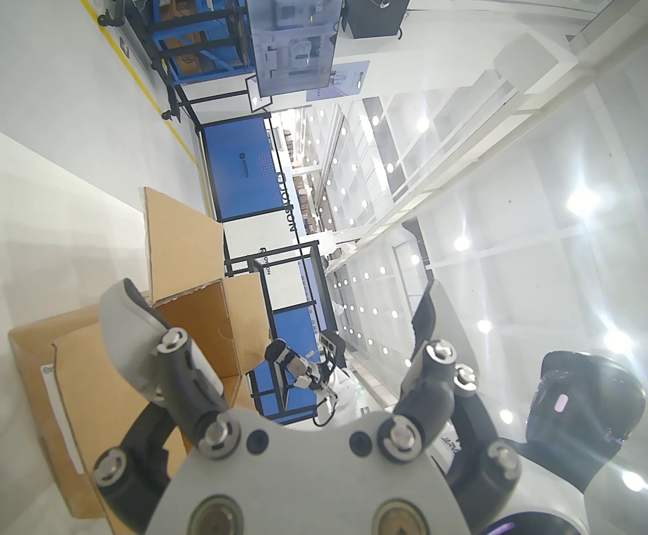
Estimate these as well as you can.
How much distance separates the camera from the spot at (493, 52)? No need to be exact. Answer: It's 315 cm away.
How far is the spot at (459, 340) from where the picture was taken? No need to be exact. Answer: Looks like 10 cm.
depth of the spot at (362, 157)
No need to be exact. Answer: That's 554 cm.
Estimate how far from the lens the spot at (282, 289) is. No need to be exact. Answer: The camera is 328 cm from the spot at (282, 289).
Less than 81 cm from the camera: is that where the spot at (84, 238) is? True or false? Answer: true
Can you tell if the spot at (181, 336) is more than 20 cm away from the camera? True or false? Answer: false
